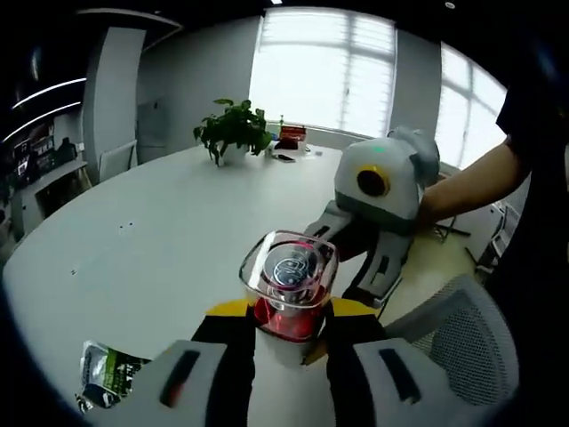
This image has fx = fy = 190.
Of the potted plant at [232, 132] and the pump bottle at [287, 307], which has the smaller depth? pump bottle
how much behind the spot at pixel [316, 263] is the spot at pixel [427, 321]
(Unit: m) 0.078
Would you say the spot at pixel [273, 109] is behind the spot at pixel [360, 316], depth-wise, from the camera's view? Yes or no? yes
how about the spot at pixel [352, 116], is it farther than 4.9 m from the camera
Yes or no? no
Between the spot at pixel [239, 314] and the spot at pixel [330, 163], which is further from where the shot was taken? spot at pixel [330, 163]
